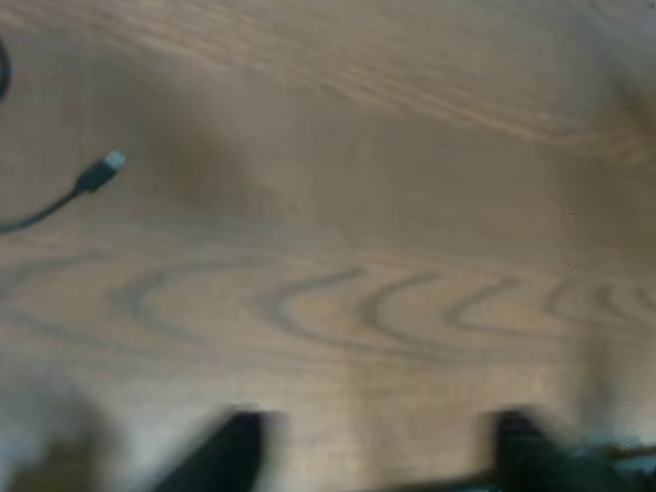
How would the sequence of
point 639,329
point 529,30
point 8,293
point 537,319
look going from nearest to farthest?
point 8,293 < point 537,319 < point 639,329 < point 529,30

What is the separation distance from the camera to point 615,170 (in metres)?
0.68

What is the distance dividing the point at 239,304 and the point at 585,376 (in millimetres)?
403

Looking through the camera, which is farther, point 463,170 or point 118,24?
point 463,170

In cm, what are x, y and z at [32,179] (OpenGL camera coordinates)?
(-22.0, 4.9, -40.7)

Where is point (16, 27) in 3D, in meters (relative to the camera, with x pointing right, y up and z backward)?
(-0.245, 0.173, -0.432)

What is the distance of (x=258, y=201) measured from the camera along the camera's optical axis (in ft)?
1.54

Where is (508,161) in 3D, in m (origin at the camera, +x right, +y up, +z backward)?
(0.219, 0.103, -0.601)

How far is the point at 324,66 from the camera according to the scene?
53.4 centimetres

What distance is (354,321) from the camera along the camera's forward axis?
1.552ft

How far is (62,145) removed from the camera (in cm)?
42.1

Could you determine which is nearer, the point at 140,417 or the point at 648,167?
the point at 140,417

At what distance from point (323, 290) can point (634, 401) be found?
1.370 feet

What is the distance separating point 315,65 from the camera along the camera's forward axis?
530mm

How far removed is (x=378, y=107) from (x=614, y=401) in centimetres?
43.7

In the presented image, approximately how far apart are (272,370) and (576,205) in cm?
44.1

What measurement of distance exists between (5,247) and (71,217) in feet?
0.15

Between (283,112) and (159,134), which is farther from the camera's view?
(283,112)

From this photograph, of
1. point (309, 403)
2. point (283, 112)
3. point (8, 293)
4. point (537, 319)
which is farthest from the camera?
point (537, 319)

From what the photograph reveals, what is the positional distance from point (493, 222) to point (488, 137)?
0.11m

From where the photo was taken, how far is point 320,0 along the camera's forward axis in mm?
555

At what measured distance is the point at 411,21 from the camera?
59.9 cm

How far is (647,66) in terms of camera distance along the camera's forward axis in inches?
30.44
